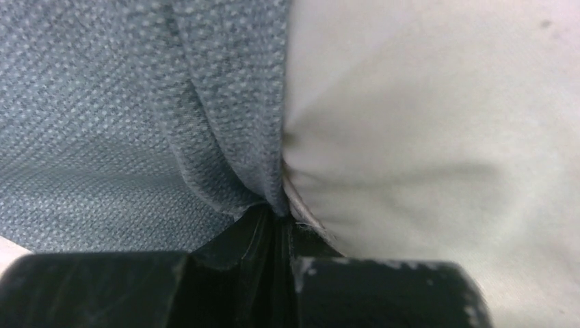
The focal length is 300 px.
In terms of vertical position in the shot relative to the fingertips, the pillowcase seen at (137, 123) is further up.
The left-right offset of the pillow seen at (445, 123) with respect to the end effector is 5.7 cm right.
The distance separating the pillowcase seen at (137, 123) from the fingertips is 7.6 cm.
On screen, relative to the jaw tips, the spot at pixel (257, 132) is higher.
